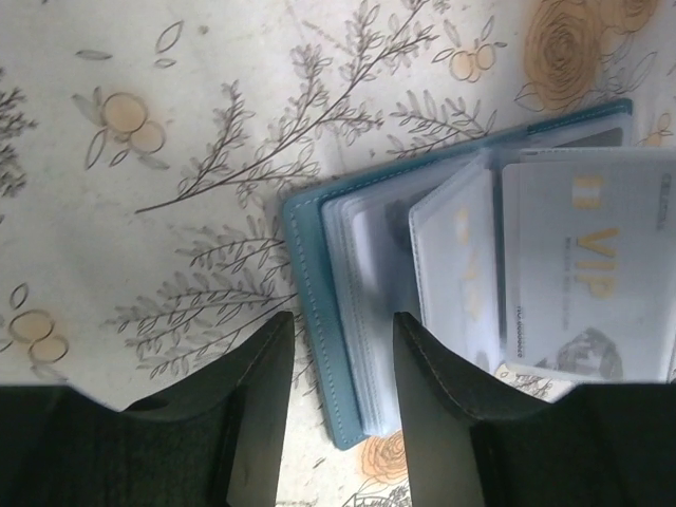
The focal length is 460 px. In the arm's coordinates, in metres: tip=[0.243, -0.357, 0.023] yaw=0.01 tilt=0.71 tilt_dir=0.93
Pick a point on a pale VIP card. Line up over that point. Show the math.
Pale VIP card: at (600, 216)
Where the gripper would land: (343, 314)
Gap right in the picture ≈ 0.070 m
Gap up in the picture ≈ 0.033 m
Picture right, in the arm's axes = (cos(yaw), sin(yaw)) = (cos(0.01), sin(0.01)) = (1.000, 0.010)
Picture up, in the arm's axes = (-sin(yaw), cos(yaw)) = (-0.010, 1.000)
Move = gap right · picture right + gap up · picture up = 0.070 · (1.000, 0.010) + 0.033 · (-0.010, 1.000) = (0.070, 0.034) m
Target = tip + move = (0.243, -0.357) + (0.070, 0.034) = (0.313, -0.323) m
Length of the move = √(0.070² + 0.034²) = 0.078 m
Lined up to begin with (within 0.02 m)? 0.078 ≥ 0.02, so no
